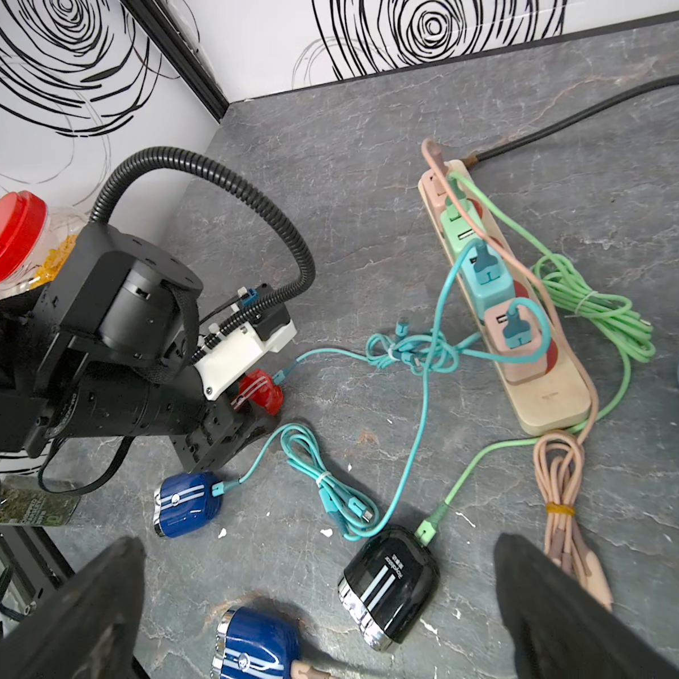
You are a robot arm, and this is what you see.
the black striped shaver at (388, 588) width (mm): 68
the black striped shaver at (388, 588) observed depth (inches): 10.4
